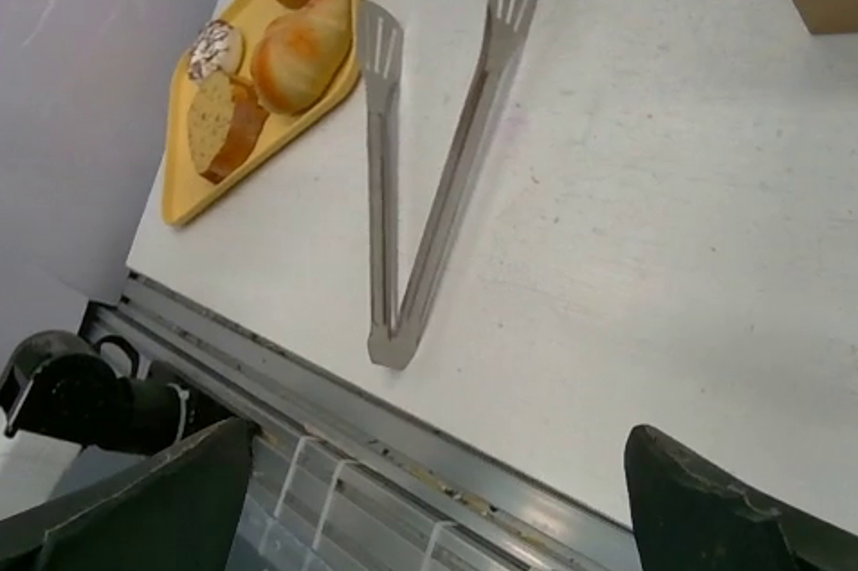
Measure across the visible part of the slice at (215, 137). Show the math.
True size ≈ 9.6 cm
Edges: (198, 173), (244, 81)
Size in pixels = √((244 − 198)² + (173 − 81)²) = 103 px
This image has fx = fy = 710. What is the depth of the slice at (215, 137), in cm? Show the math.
Distance = focal length × true size / size in pixels = 710 × 9.6 / 103 = 66.2 cm
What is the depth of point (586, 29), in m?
0.41
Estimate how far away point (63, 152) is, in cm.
75.5
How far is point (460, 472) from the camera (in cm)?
40.8
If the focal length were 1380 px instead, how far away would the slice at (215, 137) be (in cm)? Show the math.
Distance = focal length × true size / size in pixels = 1380 × 9.6 / 103 = 128.6 cm
